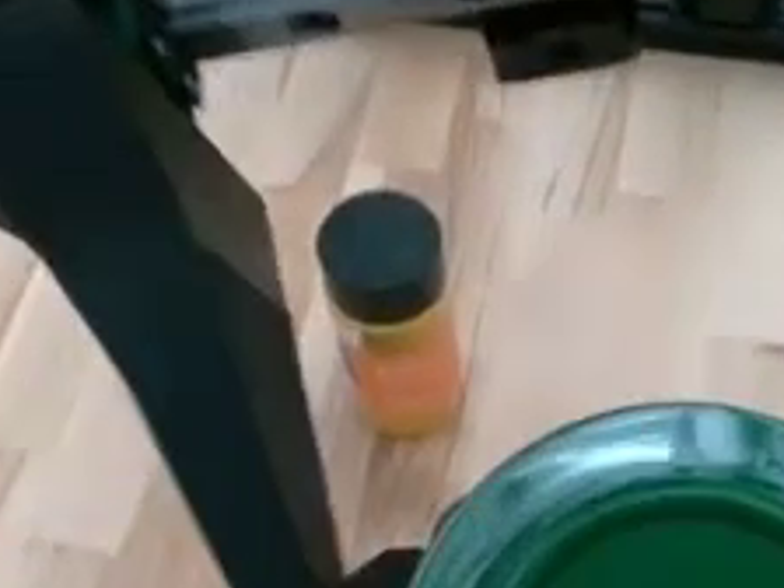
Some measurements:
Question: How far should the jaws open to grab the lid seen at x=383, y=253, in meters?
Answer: It measures about 0.043 m.

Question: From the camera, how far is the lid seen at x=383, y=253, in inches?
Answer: I'd say 15.7 in.

